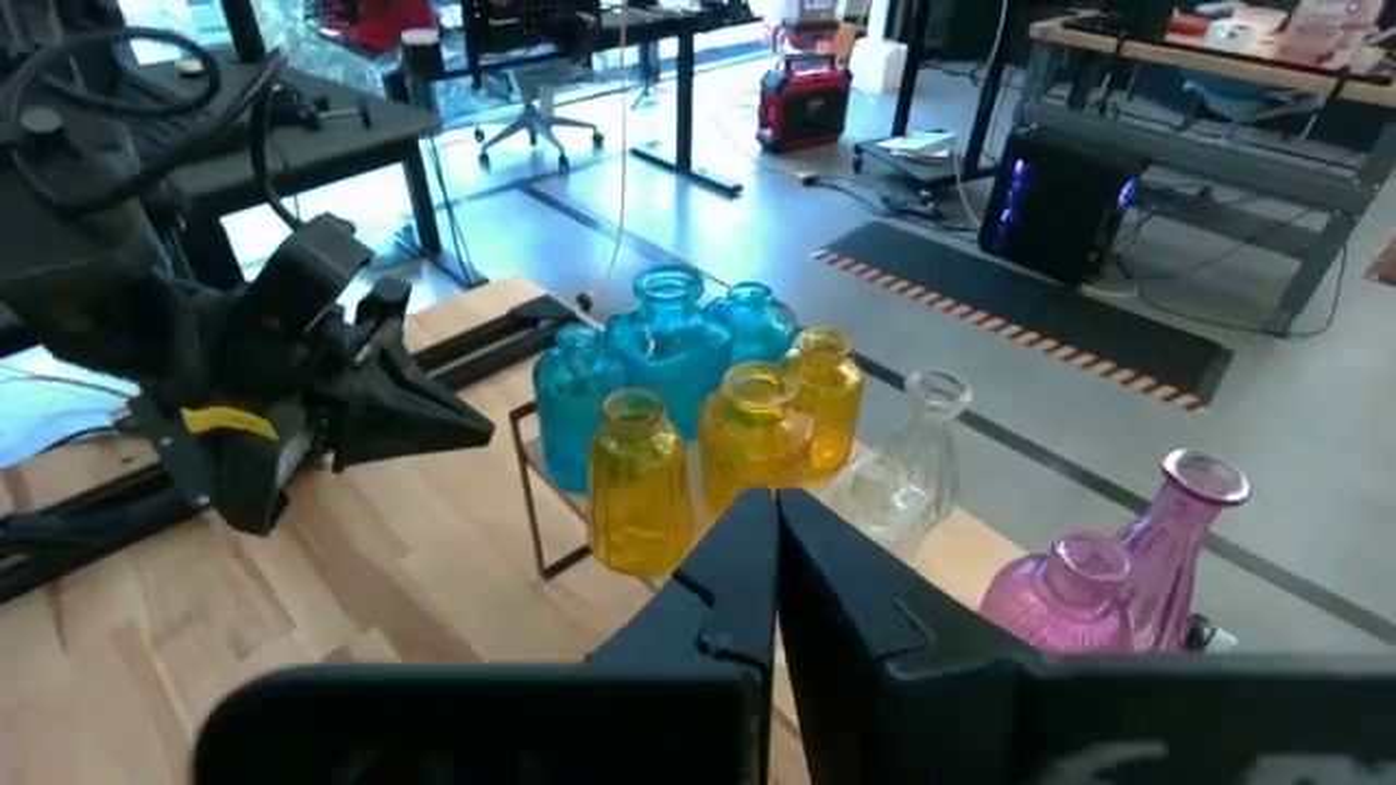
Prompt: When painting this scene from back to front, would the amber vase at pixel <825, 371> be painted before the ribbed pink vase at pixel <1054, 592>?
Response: yes

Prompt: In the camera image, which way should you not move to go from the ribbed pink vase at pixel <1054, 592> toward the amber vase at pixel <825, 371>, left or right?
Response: right

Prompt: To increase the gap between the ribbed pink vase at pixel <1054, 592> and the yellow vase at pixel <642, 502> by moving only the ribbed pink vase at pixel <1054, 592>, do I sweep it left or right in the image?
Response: right

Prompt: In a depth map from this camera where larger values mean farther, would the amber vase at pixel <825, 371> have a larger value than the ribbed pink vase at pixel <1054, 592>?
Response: yes

